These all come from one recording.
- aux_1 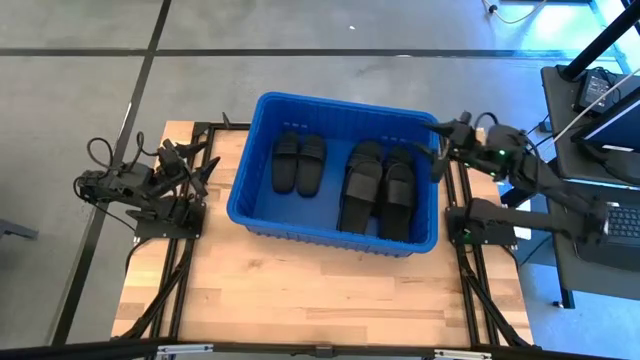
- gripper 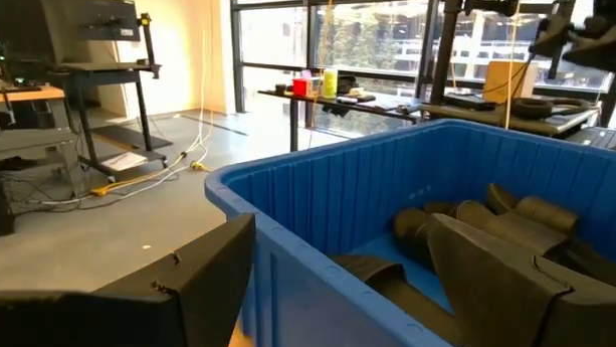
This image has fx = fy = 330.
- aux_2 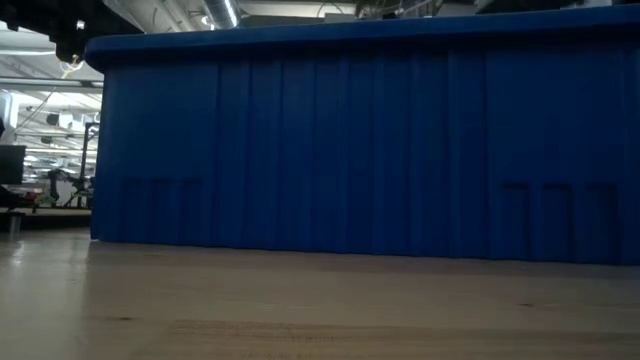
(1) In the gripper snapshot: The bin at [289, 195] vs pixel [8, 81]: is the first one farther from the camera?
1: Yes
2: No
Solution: 2
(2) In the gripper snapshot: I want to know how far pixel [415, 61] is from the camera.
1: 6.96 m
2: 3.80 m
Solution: 2
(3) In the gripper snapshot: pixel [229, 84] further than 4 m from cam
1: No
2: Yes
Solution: 2
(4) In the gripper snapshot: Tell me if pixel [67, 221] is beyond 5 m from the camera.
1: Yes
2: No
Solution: 2
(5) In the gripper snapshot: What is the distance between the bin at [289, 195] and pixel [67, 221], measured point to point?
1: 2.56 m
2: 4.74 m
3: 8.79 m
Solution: 1
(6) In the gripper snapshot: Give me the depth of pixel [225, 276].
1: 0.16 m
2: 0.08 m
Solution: 2
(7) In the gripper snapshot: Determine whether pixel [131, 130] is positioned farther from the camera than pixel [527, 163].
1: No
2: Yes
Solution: 2
